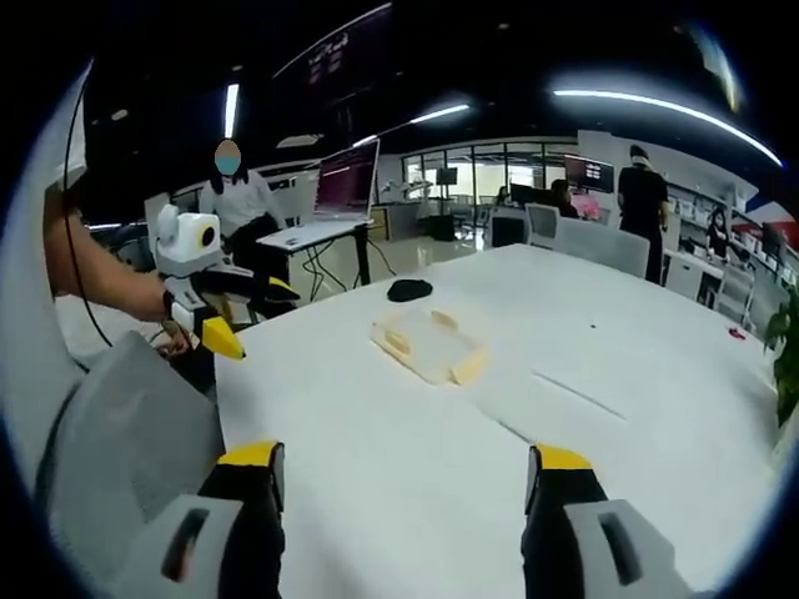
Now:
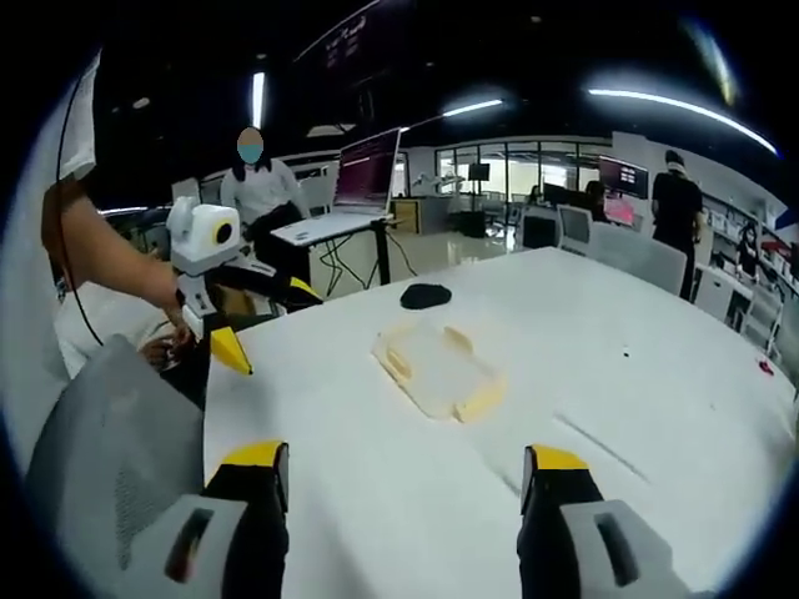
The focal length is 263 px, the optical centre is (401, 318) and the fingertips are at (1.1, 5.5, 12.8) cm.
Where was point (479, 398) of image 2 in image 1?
[468, 365]
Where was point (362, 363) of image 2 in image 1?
[361, 348]
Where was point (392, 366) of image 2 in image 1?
[392, 346]
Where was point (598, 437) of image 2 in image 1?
[575, 387]
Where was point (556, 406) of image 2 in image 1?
[536, 368]
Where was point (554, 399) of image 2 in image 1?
[535, 362]
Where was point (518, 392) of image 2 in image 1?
[502, 359]
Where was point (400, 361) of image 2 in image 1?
[400, 340]
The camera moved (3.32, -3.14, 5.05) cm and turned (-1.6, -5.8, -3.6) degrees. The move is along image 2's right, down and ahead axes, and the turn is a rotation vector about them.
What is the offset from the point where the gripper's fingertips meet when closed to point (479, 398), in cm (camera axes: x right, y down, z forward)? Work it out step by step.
In image 1: (468, 365)
Lens distortion: too large to triangulate
Depth ≈ 28.5 cm
Right of the camera ≈ 9.0 cm
Down from the camera ≈ 9.2 cm
From the fingertips = (right, down, depth) - fingertips = (9.0, 9.2, 28.5) - (1.1, 5.5, 12.8) = (7.9, 3.7, 15.7) cm
Between the fingers? no
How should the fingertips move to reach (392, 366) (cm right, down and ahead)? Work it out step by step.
In image 1: (392, 346)
Lens distortion: small
Corrected for the turn = (392, 346) rotated by (1.6, 5.8, 3.6) degrees = (417, 339)
Shift in y = 339 - 366 = -27 px
Pixels from centre = 339 - 318 = 21 px
Depth = (focal length · move down - pixels from centre · move ahead) / shift = (263 · (-3.14) - 21 · 5.05) / (-27) = (-825.82 - 106.05) / (-27) = -931.87 / (-27) = 34.5 cm
Right of the camera = (x - centre x) · depth / focal length = (392 - 401) · 34.5 / 263 = -1.2 cm
Down from the camera = (y - centre y) · depth / focal length = (366 - 318) · 34.5 / 263 = 6.3 cm
From the fingertips = (right, down, depth) - fingertips = (-1.2, 6.3, 34.5) - (1.1, 5.5, 12.8) = (-2.3, 0.8, 21.7) cm
Between the fingers? no
